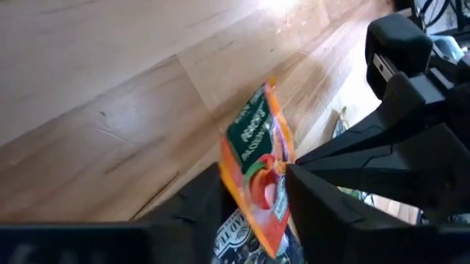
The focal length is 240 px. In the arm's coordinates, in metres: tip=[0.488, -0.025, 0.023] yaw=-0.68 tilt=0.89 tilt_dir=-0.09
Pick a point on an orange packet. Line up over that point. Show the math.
Orange packet: at (258, 174)
Spot straight below the gripper: (257, 175)
Gap right in the image ≈ 0.001 m
Gap up in the image ≈ 0.001 m
Image right, in the arm's axes = (cos(yaw), sin(yaw)) = (cos(-0.68), sin(-0.68)) = (0.778, -0.629)
Image up, in the arm's axes = (-sin(yaw), cos(yaw)) = (0.629, 0.778)
Move = gap right * image right + gap up * image up = 0.001 * (0.778, -0.629) + 0.001 * (0.629, 0.778) = (0.001, 0.000) m
Goal = tip + move = (0.488, -0.025) + (0.001, 0.000) = (0.489, -0.025) m
Distance to move = sqrt(0.001^2 + 0.000^2) = 0.001 m
Already lined up (within 0.02 m)? 0.001 < 0.02, so yes
